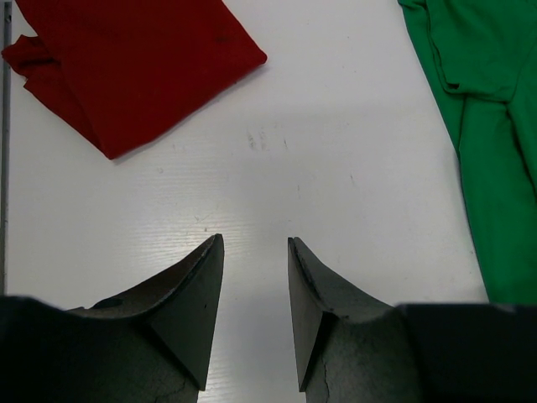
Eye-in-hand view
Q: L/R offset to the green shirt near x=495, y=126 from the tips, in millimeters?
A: 277 right
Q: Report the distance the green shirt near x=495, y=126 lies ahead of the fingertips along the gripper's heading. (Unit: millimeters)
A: 243
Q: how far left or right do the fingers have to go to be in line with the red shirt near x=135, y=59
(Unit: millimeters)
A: 139 left
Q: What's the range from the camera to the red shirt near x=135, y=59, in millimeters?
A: 349
